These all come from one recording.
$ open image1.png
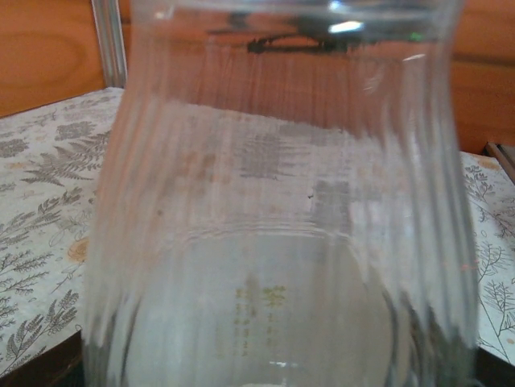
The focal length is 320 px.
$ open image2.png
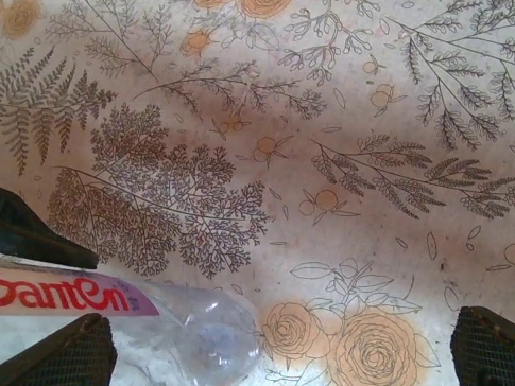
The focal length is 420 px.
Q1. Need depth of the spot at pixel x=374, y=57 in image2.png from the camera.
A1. 8.7 inches.

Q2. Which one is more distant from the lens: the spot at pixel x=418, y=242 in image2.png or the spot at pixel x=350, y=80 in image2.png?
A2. The spot at pixel x=350, y=80 in image2.png.

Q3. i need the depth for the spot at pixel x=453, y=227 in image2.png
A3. 7.3 inches.

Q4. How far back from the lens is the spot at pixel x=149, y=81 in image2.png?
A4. 10.8 inches.

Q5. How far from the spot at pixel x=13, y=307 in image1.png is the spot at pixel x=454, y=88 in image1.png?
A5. 23.3 inches.

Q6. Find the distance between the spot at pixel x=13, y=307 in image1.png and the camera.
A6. 7.8 inches.

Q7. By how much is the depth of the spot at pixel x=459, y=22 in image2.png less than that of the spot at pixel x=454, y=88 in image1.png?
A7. 10.8 inches.

